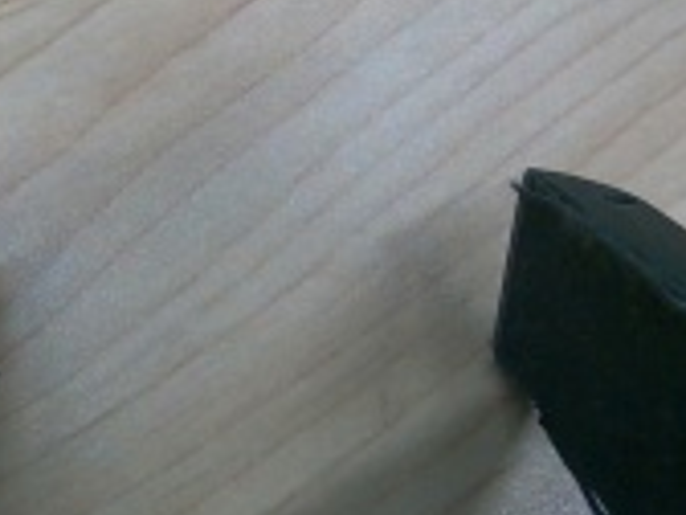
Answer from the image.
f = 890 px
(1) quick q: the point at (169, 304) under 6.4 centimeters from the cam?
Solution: Nope
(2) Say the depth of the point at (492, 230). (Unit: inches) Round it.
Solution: 5 inches
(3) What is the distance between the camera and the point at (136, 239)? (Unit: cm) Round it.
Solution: 12 centimeters
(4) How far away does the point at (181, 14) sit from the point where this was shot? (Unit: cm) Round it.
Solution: 13 centimeters
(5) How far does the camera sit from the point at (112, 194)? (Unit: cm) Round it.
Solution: 12 centimeters
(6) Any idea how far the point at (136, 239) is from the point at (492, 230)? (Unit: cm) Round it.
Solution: 5 centimeters
